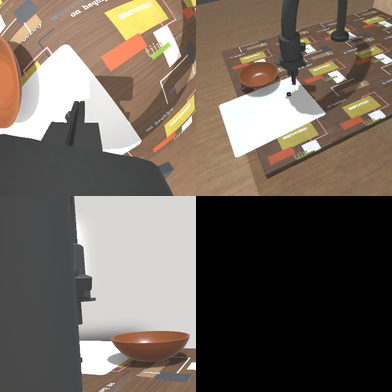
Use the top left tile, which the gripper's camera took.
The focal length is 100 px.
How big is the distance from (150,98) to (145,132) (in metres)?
0.072

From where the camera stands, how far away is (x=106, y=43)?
0.407 feet

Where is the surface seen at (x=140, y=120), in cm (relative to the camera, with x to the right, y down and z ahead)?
(7.7, 4.0, 16.9)

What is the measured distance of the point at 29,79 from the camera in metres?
0.127

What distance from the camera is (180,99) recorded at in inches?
6.66

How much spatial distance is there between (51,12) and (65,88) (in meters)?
0.122

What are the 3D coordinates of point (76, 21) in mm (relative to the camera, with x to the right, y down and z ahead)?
(-28, -108, 109)

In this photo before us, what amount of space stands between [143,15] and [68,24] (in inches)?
4.80

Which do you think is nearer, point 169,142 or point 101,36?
point 101,36

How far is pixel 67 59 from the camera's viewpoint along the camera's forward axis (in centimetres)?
12.5

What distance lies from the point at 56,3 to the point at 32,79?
0.127m

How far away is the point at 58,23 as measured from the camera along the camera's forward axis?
0.349ft

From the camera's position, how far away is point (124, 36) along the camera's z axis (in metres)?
0.123

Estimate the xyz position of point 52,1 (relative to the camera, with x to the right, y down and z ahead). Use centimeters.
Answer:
(-6.6, -15.0, 9.1)

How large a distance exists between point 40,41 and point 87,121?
14.5cm

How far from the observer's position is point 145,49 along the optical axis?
13.1 centimetres

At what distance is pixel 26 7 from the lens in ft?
0.279

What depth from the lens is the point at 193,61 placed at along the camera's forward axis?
146 millimetres

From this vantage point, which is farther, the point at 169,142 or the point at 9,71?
the point at 169,142

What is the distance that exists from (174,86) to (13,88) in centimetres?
29.3
